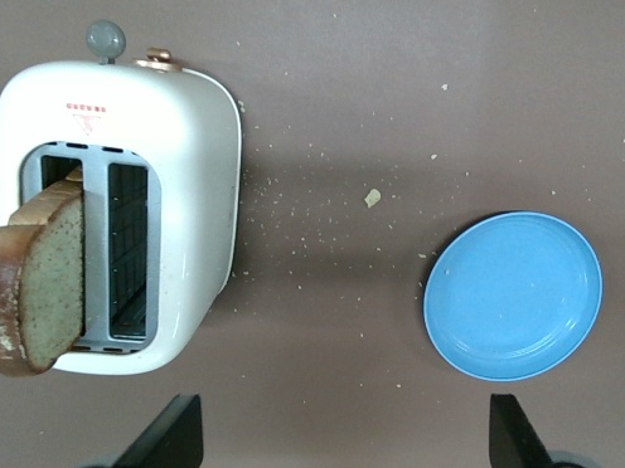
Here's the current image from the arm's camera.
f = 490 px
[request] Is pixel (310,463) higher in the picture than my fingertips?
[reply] Nope
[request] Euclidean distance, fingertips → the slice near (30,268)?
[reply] 21.4 cm
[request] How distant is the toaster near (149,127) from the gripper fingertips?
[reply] 23.5 cm
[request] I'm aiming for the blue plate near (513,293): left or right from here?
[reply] Right
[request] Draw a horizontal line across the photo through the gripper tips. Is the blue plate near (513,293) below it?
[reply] Nope
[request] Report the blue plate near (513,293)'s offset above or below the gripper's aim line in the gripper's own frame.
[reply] Down by 5.2 cm
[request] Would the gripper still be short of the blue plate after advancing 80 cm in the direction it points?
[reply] Nope
